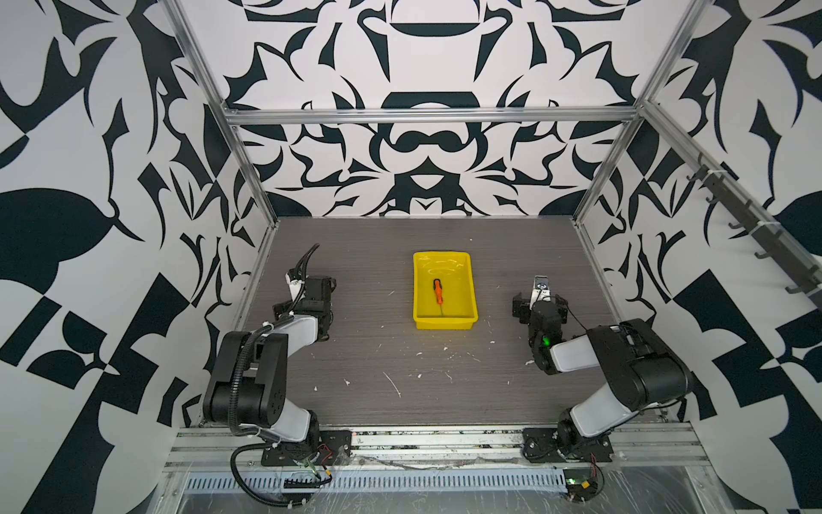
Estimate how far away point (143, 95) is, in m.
0.705
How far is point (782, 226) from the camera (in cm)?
59.0
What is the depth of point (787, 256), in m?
0.554
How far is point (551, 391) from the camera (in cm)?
83.8
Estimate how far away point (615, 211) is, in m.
1.069
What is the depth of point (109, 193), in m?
0.605
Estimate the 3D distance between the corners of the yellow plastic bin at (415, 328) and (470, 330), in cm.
15.9
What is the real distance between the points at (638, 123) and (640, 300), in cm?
52.2
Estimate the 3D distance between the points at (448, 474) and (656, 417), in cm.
54.6
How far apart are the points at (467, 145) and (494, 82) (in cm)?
20.4
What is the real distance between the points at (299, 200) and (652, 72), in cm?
116.0
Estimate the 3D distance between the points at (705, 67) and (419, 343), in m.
0.980
